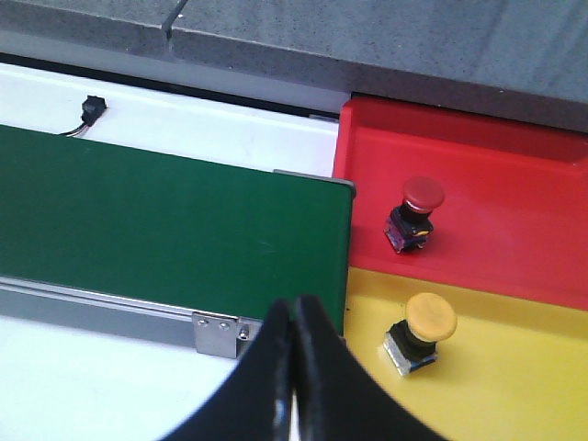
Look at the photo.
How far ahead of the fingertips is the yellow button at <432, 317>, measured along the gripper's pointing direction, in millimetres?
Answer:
Looks like 189 millimetres.
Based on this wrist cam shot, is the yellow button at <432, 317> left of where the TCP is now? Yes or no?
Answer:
No
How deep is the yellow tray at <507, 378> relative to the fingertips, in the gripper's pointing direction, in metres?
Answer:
The yellow tray at <507, 378> is 0.217 metres ahead.
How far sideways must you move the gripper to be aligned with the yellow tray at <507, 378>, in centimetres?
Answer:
Probably 17.9 centimetres to the right.
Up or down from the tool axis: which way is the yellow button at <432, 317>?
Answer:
The gripper should go down.
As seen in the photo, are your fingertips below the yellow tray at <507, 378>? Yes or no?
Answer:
No.
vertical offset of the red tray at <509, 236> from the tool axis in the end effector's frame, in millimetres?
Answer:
You'd move 127 millimetres down.
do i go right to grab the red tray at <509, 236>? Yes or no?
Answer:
Yes
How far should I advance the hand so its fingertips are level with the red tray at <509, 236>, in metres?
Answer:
0.352 metres forward.
